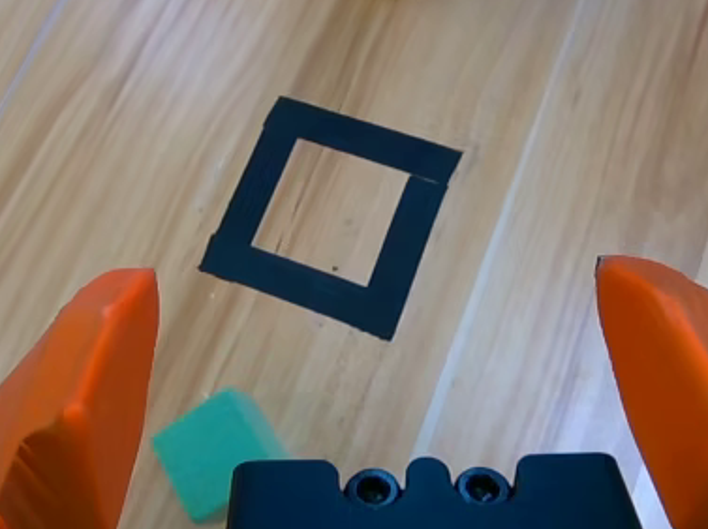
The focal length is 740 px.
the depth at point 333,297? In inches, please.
roughly 14.0 inches
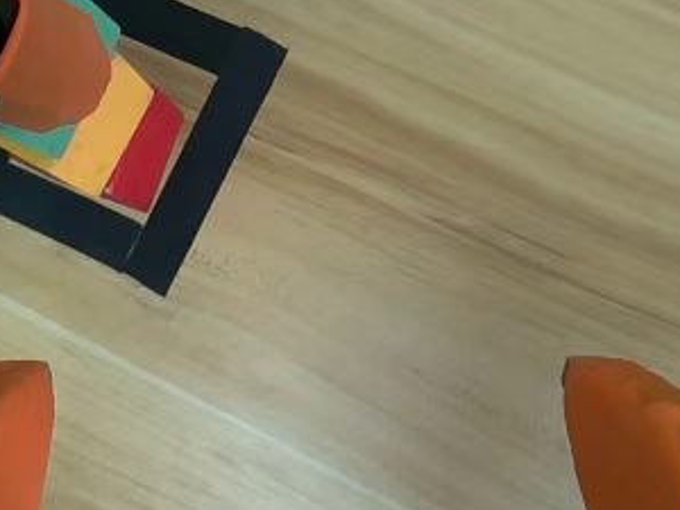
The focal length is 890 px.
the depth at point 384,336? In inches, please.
roughly 12.5 inches
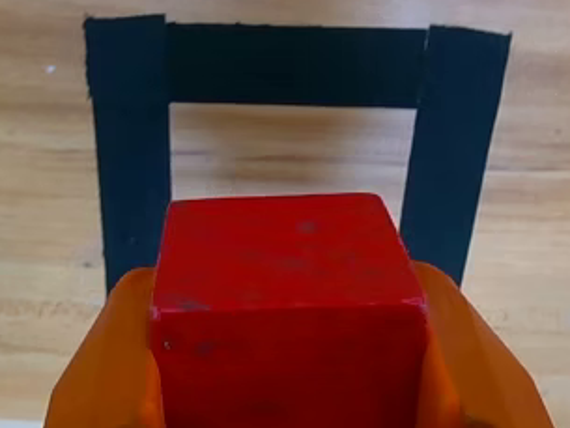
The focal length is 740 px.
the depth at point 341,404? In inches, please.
roughly 4.6 inches
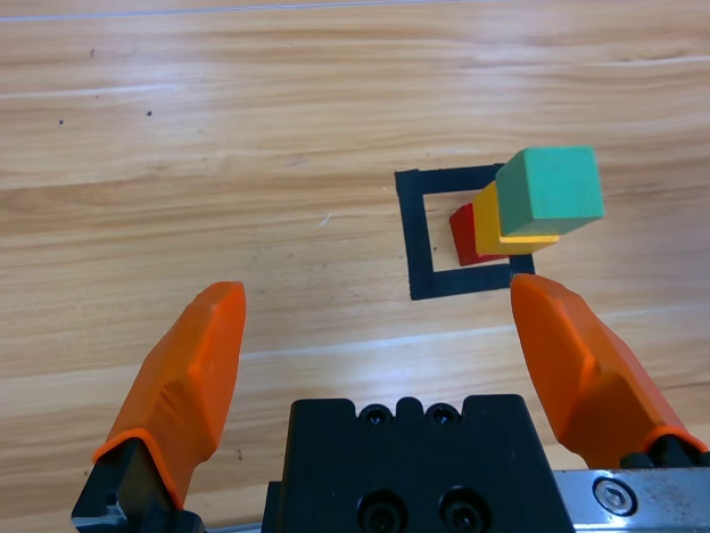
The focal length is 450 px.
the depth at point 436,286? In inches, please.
roughly 13.6 inches
